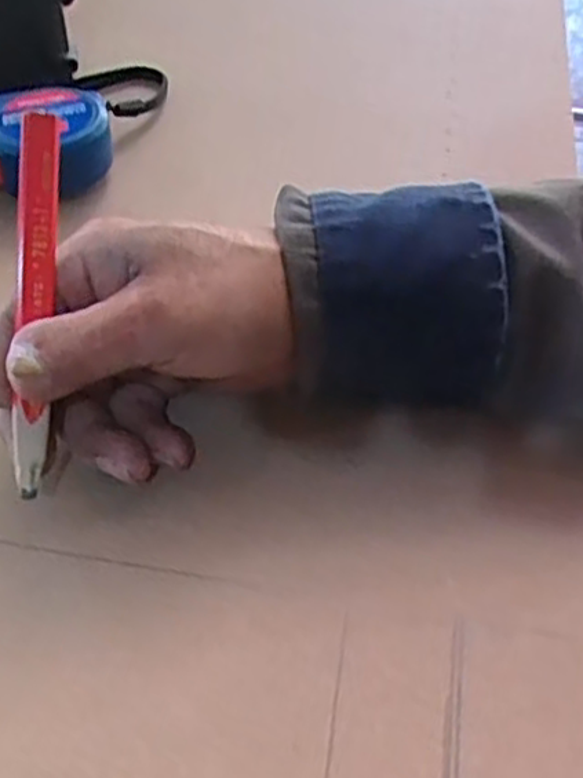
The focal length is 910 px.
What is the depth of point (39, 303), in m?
0.312
